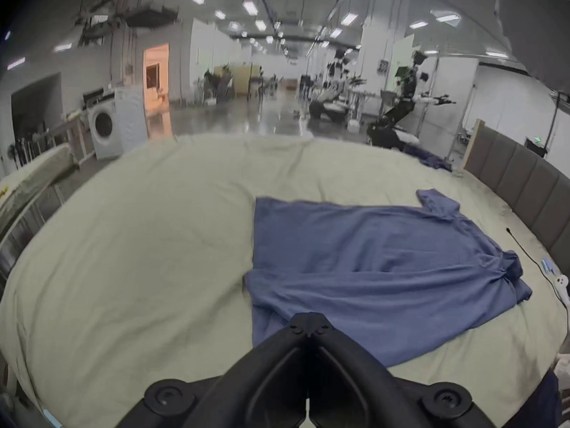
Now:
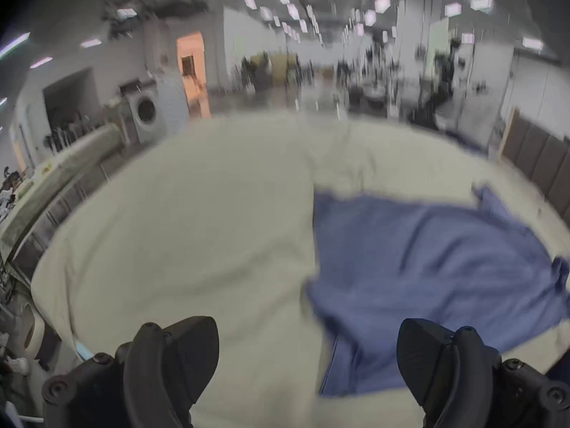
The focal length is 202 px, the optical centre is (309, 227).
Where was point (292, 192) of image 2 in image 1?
[222, 247]
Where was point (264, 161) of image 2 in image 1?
[197, 201]
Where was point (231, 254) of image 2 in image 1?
[153, 335]
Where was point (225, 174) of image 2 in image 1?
[154, 219]
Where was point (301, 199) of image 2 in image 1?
[232, 256]
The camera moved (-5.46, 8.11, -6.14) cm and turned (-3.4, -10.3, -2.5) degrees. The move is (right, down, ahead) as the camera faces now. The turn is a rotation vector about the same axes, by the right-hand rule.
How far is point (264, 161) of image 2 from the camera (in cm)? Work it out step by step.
Same point in image 1: (197, 201)
Lens distortion: too large to triangulate
Depth by eye ≈ 51.7 cm
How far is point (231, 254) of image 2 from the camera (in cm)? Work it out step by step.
Same point in image 1: (153, 335)
Lens distortion: too large to triangulate
Depth by eye ≈ 29.4 cm
